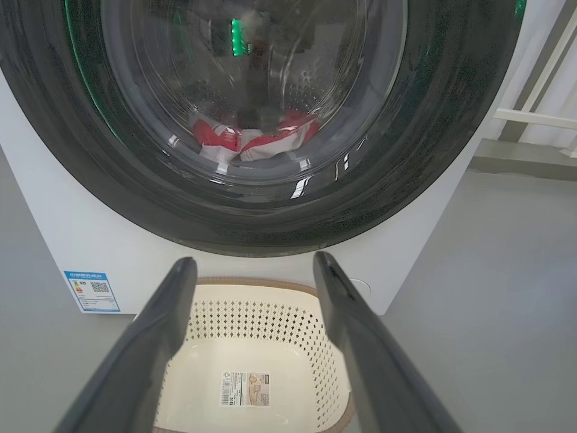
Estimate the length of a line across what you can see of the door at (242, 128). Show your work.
Real span ~ 44.4 cm
Opposite edges: (34, 128), (476, 128)
Span in the image = 476 - 34 = 442 px
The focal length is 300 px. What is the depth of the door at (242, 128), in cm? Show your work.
Distance = focal length * real span / span in the image = 300 * 44.4 / 442 = 30.1 cm
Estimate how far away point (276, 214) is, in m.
0.356
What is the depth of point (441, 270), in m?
0.695
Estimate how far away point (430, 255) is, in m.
0.740
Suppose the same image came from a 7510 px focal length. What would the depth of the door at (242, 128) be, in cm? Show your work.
Distance = focal length * real span / span in the image = 7510 * 44.4 / 442 = 754.4 cm
